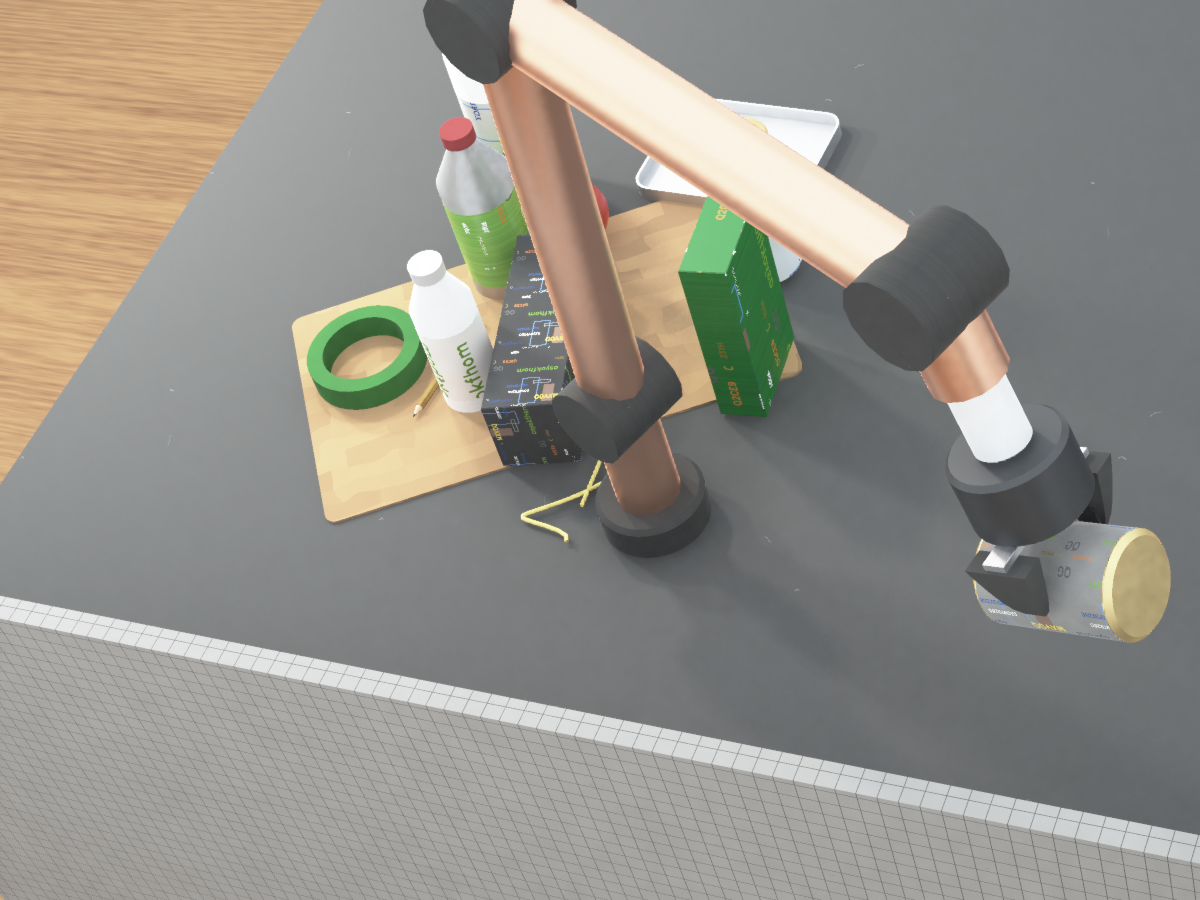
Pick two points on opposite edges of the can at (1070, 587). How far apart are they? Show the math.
True size ≈ 7.2 cm
Edge pixels: (1064, 632), (1081, 522)
Apparent size = √((1081 − 1064)² + (632 − 522)²) = 111 px
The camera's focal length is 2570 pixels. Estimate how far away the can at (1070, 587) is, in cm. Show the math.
Depth = focal length × true size ÷ apparent size = 2570 × 7.2 ÷ 111 = 166.7 cm
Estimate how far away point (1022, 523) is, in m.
1.615
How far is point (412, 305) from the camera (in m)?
2.177
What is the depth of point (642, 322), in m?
2.271
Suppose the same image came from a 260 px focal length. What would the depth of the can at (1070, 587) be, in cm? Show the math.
Depth = focal length × true size ÷ apparent size = 260 × 7.2 ÷ 111 = 16.9 cm
